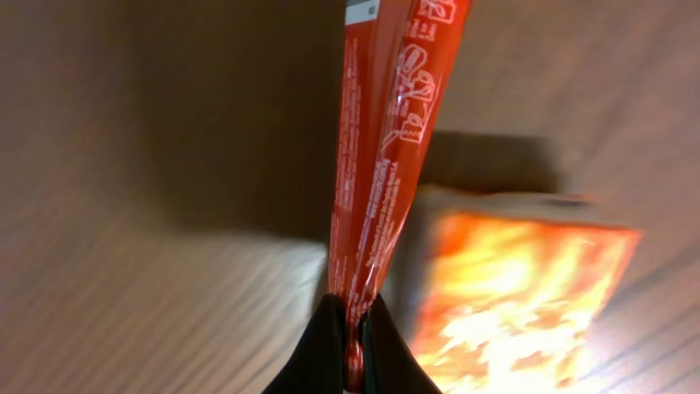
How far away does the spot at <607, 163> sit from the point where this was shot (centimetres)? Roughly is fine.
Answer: 11 cm.
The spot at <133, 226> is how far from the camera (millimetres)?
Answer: 109 mm.
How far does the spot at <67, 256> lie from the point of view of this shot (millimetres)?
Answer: 111 mm.
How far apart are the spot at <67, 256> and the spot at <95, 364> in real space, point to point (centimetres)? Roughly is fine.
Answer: 4 cm.
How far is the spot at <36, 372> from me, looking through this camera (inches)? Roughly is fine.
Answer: 5 in.
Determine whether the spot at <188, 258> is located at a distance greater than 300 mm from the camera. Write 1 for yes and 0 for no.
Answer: 0
